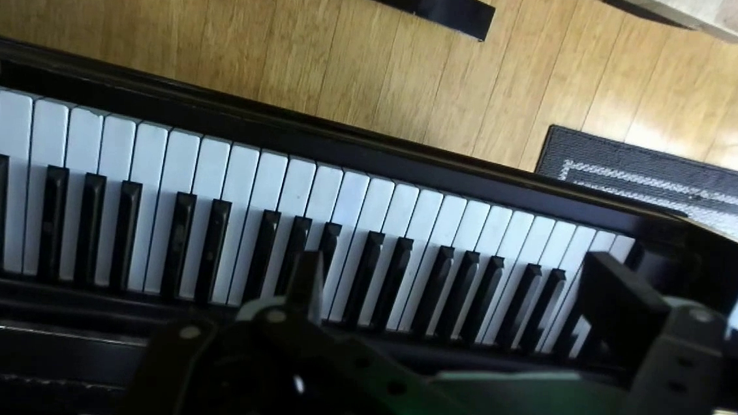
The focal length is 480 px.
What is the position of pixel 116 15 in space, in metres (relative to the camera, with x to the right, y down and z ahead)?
(-0.533, -0.405, 1.006)

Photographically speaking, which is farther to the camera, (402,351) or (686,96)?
(686,96)

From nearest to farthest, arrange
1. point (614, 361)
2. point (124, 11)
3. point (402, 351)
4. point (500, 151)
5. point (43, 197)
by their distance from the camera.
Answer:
point (43, 197) → point (402, 351) → point (614, 361) → point (124, 11) → point (500, 151)

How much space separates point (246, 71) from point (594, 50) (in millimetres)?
847

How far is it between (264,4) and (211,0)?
113 mm

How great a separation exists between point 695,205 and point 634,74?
458 mm

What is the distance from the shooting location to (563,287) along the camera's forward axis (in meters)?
0.479

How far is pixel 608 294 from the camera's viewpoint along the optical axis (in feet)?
0.468

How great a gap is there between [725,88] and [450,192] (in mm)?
1273

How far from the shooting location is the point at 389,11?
3.587ft

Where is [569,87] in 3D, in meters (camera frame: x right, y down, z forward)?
(0.503, -0.303, 1.225)

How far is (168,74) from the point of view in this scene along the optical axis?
1.064 metres

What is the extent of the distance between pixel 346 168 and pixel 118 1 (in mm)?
862

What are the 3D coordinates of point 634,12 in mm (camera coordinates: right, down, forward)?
(287, -211, 530)

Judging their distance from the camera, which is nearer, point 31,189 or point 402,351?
point 31,189

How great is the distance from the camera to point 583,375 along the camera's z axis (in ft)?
1.647

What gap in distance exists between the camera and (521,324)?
1.609 ft

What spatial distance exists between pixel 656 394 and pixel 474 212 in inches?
14.42

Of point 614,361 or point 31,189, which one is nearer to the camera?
point 31,189

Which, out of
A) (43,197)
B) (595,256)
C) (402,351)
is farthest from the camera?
(402,351)

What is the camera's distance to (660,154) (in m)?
1.332

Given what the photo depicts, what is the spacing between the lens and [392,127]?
118.9 centimetres

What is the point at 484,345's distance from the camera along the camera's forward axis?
0.494 meters
